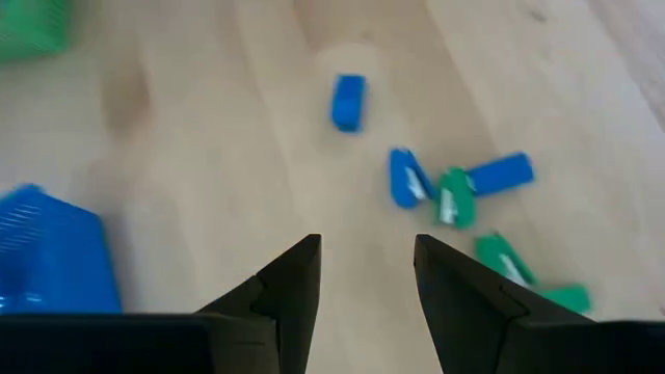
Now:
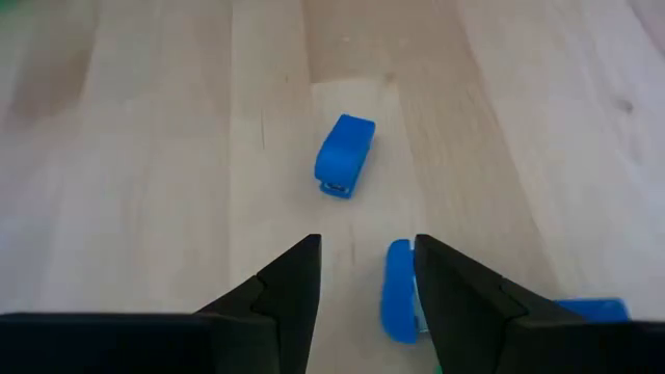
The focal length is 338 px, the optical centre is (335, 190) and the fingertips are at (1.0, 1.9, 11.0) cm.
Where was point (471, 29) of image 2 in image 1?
out of view
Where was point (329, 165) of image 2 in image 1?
[340, 113]
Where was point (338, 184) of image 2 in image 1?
[349, 125]
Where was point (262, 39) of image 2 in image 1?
[265, 27]
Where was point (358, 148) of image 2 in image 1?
[357, 97]
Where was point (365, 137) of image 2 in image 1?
[360, 88]
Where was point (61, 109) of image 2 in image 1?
[142, 115]
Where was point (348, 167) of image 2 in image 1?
[353, 112]
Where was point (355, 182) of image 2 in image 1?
[359, 121]
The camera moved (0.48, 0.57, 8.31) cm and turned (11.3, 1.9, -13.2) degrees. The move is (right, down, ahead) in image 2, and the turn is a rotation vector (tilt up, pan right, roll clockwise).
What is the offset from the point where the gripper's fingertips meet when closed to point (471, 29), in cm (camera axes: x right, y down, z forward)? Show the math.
Match in image 1: out of view, so can't triangulate
Depth ≈ 19.7 cm
Right of the camera = (x - centre x) · depth / focal length = (471 - 335) · 19.7 / 338 = 7.9 cm
Down from the camera = (y - centre y) · depth / focal length = (29 - 190) · 19.7 / 338 = -9.4 cm
Offset = (right, down, depth) - fingertips = (7.9, -9.4, 19.7) - (1.0, 1.9, 11.0) = (6.9, -11.3, 8.7) cm
Would closing now pinch that exact spot? no
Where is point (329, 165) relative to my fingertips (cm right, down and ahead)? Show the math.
Match in image 1: (340, 113)
Lens distortion: small
Corrected for the turn = (340, 113) rotated by (-11.3, -1.9, 13.2) degrees = (338, 182)
Parallax in y = 182 - 165 = 17 px
Pixels from centre = 182 - 190 = -8 px
Depth = (focal length · move down - pixels from centre · move ahead) / parallax = (338 · 0.57 - (-8) · 8.31) / 17 = (192.66 - (-66.48)) / 17 = 259.14 / 17 = 15.2 cm
Right of the camera = (x - centre x) · depth / focal length = (329 - 335) · 15.2 / 338 = -0.3 cm
Down from the camera = (y - centre y) · depth / focal length = (165 - 190) · 15.2 / 338 = -1.1 cm
Offset = (right, down, depth) - fingertips = (-0.3, -1.1, 15.2) - (1.0, 1.9, 11.0) = (-1.3, -3.0, 4.2) cm
Would closing now pinch that exact spot? no
